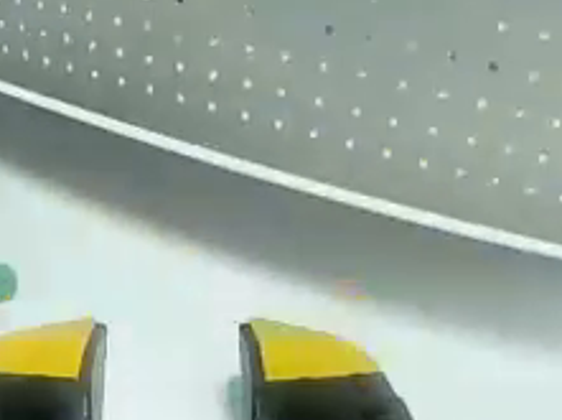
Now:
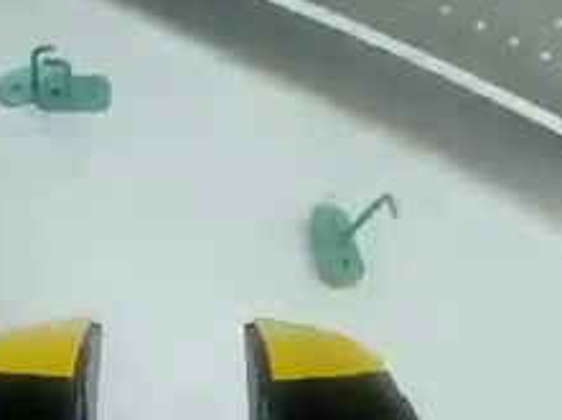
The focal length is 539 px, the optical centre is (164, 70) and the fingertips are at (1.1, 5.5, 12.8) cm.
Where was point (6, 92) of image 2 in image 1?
out of view
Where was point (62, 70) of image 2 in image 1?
out of view
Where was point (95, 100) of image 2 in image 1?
[2, 289]
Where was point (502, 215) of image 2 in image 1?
[432, 349]
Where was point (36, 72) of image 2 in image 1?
out of view
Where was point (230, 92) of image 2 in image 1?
[134, 263]
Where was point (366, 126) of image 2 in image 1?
[277, 277]
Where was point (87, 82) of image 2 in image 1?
out of view
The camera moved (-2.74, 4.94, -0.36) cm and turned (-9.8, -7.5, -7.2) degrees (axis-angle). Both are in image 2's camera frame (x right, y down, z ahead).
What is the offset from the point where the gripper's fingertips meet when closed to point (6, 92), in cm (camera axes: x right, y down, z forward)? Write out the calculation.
Match in image 1: out of view, so can't triangulate
Depth ~ 32.2 cm
Right of the camera ~ -9.8 cm
Down from the camera ~ 1.4 cm
From the fingertips = (right, down, depth) - fingertips = (-9.8, 1.4, 32.2) - (1.1, 5.5, 12.8) = (-10.9, -4.1, 19.4) cm
Between the fingers? no
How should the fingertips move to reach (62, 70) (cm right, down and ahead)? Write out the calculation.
Match in image 1: out of view, so can't triangulate
Depth ~ 33.8 cm
Right of the camera = (x - centre x) * depth / focal length = (62 - 164) * 33.8 / 539 = -6.4 cm
Down from the camera = (y - centre y) * depth / focal length = (70 - 70) * 33.8 / 539 = 0.0 cm
From the fingertips = (right, down, depth) - fingertips = (-6.4, 0.0, 33.8) - (1.1, 5.5, 12.8) = (-7.5, -5.5, 21.0) cm
Between the fingers? no
